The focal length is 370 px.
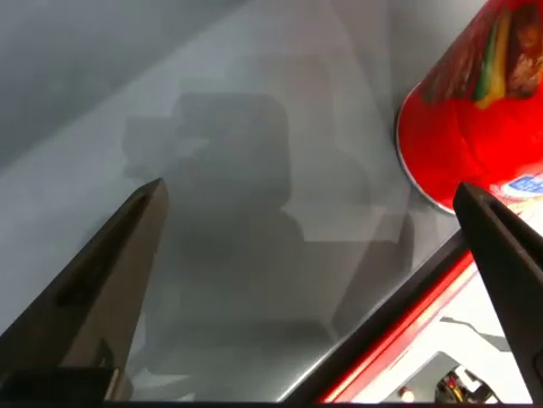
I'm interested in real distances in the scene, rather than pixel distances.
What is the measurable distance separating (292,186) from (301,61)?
0.06 m

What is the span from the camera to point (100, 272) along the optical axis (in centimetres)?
9.2

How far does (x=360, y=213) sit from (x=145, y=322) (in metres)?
0.09

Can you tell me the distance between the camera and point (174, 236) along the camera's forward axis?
0.15m

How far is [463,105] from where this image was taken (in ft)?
0.36

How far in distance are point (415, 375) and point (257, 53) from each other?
850 mm

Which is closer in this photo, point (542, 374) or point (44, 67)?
point (542, 374)

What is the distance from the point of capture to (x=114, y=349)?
90mm

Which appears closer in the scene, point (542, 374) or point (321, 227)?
point (542, 374)

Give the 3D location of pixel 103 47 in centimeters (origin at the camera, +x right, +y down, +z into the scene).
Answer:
(-7.4, -6.8, 16.6)

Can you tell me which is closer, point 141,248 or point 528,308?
point 528,308

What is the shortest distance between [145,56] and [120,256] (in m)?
0.11

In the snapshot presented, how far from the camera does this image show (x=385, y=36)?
0.549 ft

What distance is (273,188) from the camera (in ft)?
0.49

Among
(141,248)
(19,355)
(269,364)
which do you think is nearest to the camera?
(19,355)

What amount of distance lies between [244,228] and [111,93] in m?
0.08

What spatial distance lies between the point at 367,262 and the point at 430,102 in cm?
6.2

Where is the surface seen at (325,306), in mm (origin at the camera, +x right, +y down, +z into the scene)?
(20, 39, 138)

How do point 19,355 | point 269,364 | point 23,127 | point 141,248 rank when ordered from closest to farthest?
point 19,355 < point 141,248 < point 269,364 < point 23,127

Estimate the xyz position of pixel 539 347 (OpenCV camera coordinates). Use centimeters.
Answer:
(6.1, 3.3, 8.2)

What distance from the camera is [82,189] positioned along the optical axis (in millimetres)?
151

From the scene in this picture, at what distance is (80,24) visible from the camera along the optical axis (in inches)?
6.64

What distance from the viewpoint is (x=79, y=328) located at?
0.07m
